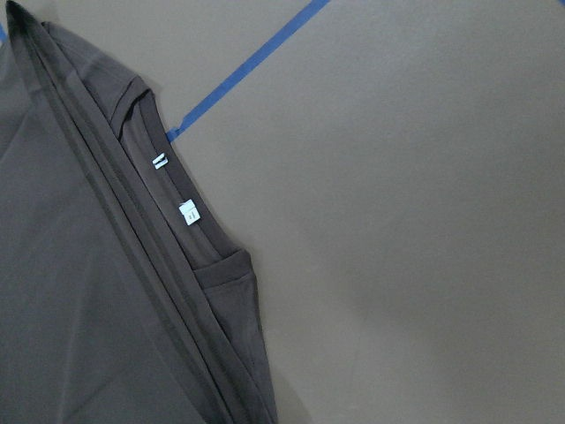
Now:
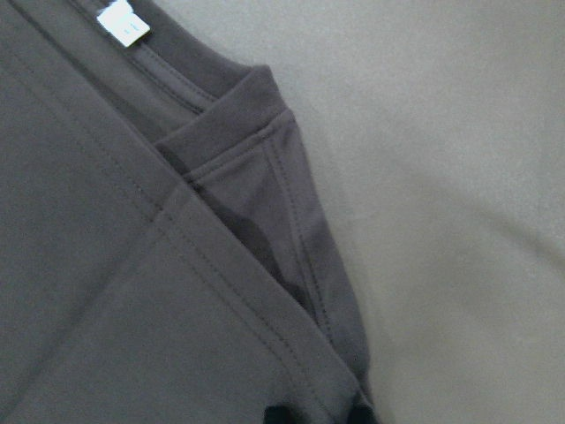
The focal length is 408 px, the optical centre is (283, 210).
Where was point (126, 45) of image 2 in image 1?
[189, 224]
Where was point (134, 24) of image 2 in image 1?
[194, 213]
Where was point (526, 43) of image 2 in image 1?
[363, 269]
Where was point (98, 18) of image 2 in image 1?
[179, 207]
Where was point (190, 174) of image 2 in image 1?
[205, 290]
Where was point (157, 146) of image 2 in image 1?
[194, 273]
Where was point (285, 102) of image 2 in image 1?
[251, 267]
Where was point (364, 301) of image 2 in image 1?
[269, 372]
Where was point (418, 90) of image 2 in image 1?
[310, 279]
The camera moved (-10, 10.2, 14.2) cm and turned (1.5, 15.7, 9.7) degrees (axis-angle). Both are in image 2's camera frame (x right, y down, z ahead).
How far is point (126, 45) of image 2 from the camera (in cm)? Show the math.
In image 1: (189, 224)
Lens distortion: small
With the camera's turn undone = (189, 224) rotated by (-1.5, -15.7, -9.7) degrees = (65, 264)
Shift in y = 264 − 45 = 219 px
Pixels from centre = 264 − 210 = 54 px
Depth = (focal length × move down − pixels from centre × move ahead) / shift = (408 × 10.2 − 54 × 14.2) / 219 = (4161.6 − 766.8) / 219 = 3394.8 / 219 = 15.5 cm
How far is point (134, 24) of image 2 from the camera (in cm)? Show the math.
In image 1: (194, 213)
Lens distortion: small
With the camera's turn undone = (194, 213) rotated by (-1.5, -15.7, -9.7) degrees = (69, 251)
Shift in y = 251 − 24 = 227 px
Pixels from centre = 251 − 210 = 41 px
Depth = (focal length × move down − pixels from centre × move ahead) / shift = (408 × 10.2 − 41 × 14.2) / 227 = (4161.6 − 582.2) / 227 = 3579.4 / 227 = 15.8 cm
